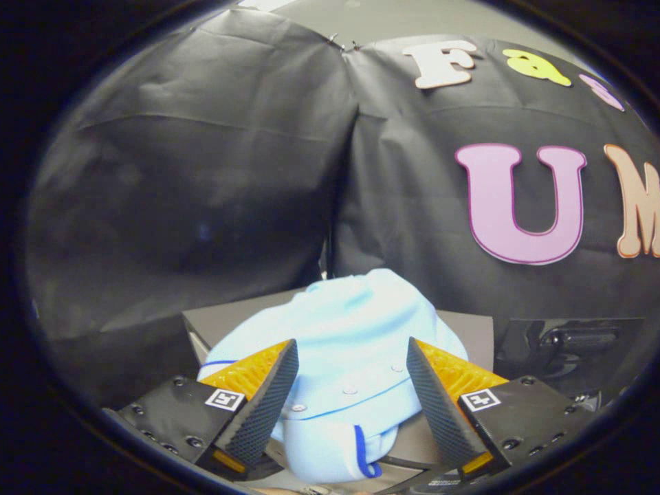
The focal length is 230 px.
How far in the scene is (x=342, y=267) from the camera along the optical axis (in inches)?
21.84

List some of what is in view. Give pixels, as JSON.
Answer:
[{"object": "folded pale blue garment", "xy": [344, 330]}, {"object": "dark table", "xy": [216, 324]}]

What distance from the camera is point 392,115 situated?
45.7 cm

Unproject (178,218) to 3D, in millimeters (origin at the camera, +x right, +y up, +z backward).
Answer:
(-250, 57, -306)

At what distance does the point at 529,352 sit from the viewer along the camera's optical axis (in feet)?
0.947

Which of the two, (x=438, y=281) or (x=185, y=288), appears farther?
(x=438, y=281)

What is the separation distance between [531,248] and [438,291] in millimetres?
232

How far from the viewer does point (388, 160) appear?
0.472 m

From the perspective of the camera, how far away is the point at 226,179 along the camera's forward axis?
346 millimetres

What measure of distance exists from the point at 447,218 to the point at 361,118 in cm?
35.0

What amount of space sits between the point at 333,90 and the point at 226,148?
320 millimetres

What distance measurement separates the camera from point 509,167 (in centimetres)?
32.4

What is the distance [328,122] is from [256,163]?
0.201 meters

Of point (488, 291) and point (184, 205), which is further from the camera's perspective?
point (488, 291)

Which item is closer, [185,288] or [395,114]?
[185,288]

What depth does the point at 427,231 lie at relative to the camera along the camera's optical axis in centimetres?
44.6

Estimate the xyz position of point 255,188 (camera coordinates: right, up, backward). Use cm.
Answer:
(-13.6, 12.2, -37.9)

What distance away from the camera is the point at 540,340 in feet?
0.906
